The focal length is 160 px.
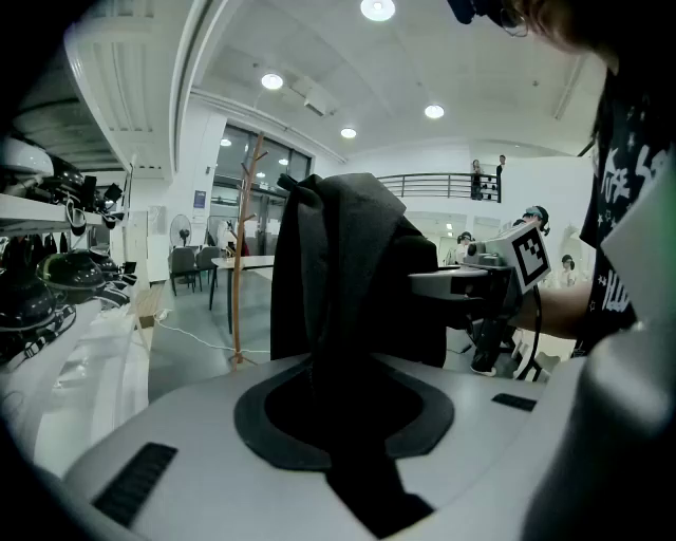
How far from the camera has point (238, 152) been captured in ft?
12.500

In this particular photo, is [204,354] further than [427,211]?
No

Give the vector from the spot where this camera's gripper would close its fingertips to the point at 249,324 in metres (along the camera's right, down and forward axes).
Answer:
(-1.080, 0.611, 1.636)

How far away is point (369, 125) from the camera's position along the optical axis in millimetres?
4049

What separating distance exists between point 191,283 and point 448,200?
6.810 metres

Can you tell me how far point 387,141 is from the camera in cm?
455.5

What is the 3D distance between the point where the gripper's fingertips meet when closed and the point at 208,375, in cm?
149.6

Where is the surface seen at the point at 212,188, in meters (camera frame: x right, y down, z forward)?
(-3.532, -2.322, 3.532)

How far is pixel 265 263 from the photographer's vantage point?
1855mm

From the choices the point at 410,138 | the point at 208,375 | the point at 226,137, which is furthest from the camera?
the point at 410,138

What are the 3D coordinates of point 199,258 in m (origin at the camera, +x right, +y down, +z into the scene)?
(-2.377, -0.209, 2.224)

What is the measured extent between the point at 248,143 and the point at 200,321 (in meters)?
5.483

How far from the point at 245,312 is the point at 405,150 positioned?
6383 millimetres

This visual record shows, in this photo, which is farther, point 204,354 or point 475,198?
point 475,198

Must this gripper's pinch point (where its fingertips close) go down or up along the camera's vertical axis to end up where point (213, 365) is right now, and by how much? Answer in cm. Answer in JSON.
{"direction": "down", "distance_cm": 73.8}

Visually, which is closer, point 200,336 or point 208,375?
point 208,375

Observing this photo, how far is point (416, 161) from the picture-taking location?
4305mm

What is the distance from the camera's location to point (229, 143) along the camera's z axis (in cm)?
351.7

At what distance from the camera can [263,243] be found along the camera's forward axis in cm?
510.2

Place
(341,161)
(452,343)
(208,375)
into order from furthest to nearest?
1. (341,161)
2. (452,343)
3. (208,375)

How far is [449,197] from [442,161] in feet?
4.004

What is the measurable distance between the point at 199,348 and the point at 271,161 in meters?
5.895

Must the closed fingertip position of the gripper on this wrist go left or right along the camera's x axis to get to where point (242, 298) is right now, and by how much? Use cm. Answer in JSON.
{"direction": "left", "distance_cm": 164.8}

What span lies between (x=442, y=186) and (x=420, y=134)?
6.110 ft

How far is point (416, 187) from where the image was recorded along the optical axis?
176.71 inches

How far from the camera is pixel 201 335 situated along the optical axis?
132.3 centimetres

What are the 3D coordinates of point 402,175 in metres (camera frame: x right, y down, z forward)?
(2.158, -3.140, 4.614)
